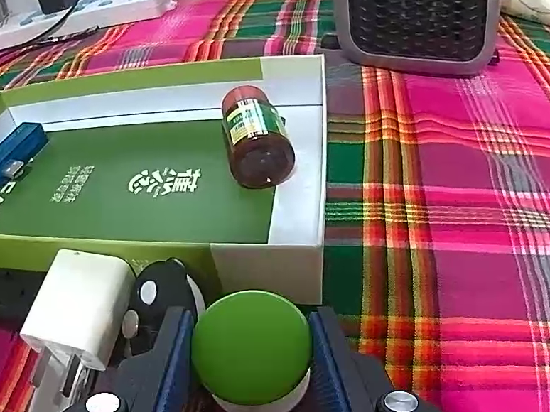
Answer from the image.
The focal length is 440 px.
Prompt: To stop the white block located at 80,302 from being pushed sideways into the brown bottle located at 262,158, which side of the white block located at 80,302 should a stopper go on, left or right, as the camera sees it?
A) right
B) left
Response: A)

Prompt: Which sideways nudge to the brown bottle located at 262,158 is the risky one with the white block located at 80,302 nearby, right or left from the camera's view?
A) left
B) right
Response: A)

